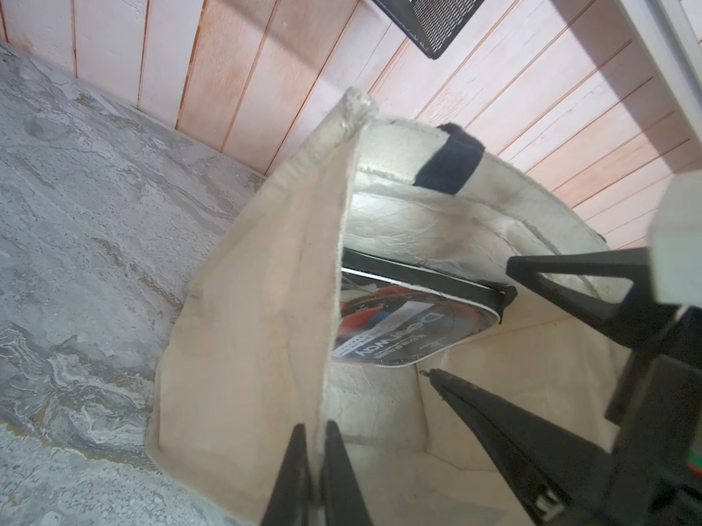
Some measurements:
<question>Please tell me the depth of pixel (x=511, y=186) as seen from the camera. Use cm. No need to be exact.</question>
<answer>Approximately 18 cm.</answer>
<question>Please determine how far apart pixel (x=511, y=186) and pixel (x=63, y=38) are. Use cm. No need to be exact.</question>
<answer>Approximately 47 cm.</answer>
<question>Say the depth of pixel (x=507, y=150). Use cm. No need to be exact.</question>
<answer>Approximately 44 cm.</answer>
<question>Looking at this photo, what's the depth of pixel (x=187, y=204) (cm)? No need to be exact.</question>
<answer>Approximately 33 cm.</answer>
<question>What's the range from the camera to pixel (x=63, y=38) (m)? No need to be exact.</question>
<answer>Approximately 0.30 m.</answer>
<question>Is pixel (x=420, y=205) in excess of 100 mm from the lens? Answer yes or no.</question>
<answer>Yes.</answer>
